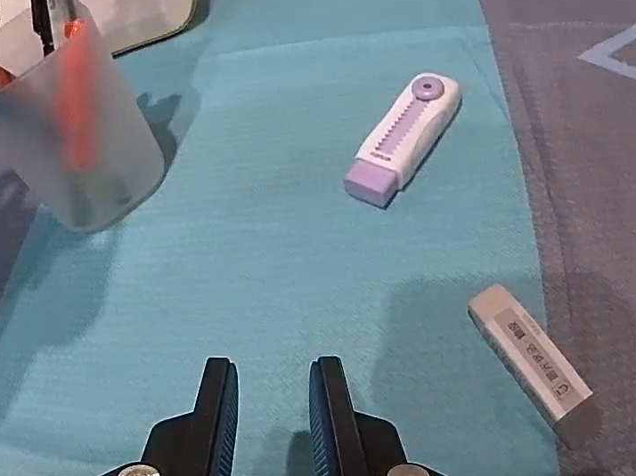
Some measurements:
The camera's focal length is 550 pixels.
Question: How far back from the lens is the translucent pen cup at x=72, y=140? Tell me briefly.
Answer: In camera coordinates, the translucent pen cup at x=72, y=140 has a depth of 22.4cm.

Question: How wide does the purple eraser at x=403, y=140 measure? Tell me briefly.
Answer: The breadth of the purple eraser at x=403, y=140 is about 2.7cm.

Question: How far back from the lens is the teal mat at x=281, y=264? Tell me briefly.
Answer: Looking through the camera, the teal mat at x=281, y=264 is about 22.6cm away.

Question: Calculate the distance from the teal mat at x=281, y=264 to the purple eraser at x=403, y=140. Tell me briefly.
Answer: As the crow flies, the teal mat at x=281, y=264 to the purple eraser at x=403, y=140 is 7.5cm.

